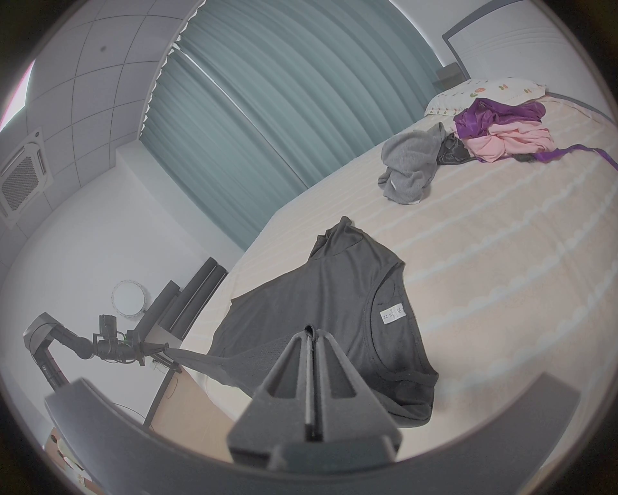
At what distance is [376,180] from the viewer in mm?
569

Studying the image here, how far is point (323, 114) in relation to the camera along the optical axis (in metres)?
1.218

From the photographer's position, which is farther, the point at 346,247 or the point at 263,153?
the point at 263,153

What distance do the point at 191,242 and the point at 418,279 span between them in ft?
8.849

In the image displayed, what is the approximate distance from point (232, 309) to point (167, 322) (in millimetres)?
1894

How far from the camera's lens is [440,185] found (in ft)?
1.031

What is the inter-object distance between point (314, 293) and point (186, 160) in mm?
2569

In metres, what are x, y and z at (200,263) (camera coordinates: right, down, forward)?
(-1.575, 0.233, 2.163)

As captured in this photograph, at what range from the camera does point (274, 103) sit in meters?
1.221

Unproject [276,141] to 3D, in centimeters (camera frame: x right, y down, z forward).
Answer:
(-31.2, -103.9, 146.6)

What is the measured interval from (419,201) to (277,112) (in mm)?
1582

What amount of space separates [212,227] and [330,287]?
266.2 cm

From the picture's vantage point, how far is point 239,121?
139.1 cm

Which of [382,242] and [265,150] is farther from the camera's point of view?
[265,150]

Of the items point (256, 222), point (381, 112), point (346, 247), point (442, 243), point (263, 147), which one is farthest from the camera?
point (256, 222)

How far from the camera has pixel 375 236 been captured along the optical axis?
355 mm

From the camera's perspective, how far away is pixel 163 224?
1.890 metres

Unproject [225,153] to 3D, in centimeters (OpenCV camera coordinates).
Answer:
(-96.2, -108.7, 165.2)

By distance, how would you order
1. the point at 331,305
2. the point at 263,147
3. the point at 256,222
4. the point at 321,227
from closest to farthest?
the point at 331,305, the point at 321,227, the point at 263,147, the point at 256,222

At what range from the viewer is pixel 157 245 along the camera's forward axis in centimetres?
178.1

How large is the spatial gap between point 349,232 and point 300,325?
0.827 feet

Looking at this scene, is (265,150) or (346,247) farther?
(265,150)

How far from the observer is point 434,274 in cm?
20.4
